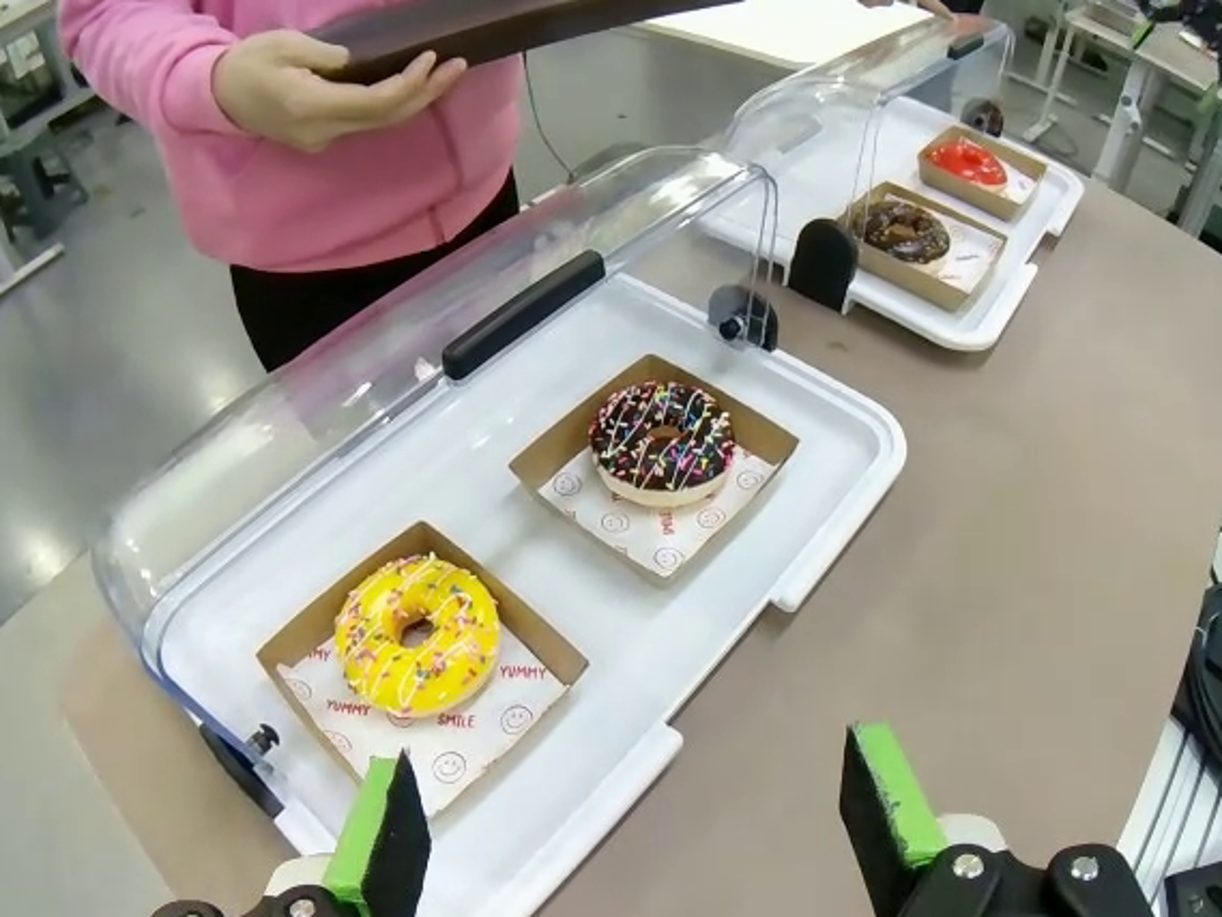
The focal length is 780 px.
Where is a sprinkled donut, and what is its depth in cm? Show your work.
Pixel: (660, 434)
Edges: (595, 458), (732, 428)
Size in the image = sqrt((732 - 595)^2 + (458 - 428)^2) = 140 px
True size: about 9.0 cm
Distance = focal length * true size / size in the image = 780 * 9.0 / 140 = 50.1 cm
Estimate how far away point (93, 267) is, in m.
2.254
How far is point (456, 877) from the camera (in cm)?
36.6
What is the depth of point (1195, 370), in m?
0.605
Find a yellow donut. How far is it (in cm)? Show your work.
Pixel: (411, 681)
Edges: (340, 655), (497, 616)
Size in the image = sqrt((497 - 340)^2 + (655 - 616)^2) = 162 px
True size: about 9.1 cm
Distance = focal length * true size / size in the image = 780 * 9.1 / 162 = 43.8 cm
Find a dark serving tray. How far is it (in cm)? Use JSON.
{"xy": [477, 26], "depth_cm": 39.9}
